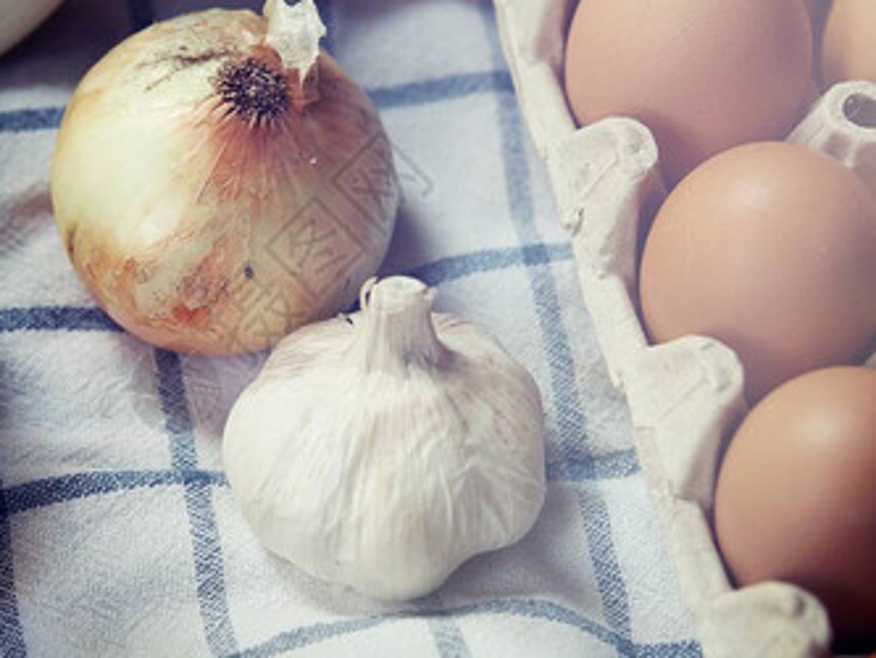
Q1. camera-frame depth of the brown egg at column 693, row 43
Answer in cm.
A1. 39.3 cm

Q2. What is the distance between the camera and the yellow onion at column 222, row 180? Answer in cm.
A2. 39.6 cm

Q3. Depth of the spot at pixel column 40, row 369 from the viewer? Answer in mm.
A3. 428 mm

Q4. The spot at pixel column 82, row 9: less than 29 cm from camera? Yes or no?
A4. No

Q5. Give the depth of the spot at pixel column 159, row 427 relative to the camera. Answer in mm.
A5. 424 mm

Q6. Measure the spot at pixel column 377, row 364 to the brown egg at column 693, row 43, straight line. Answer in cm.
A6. 8.2 cm

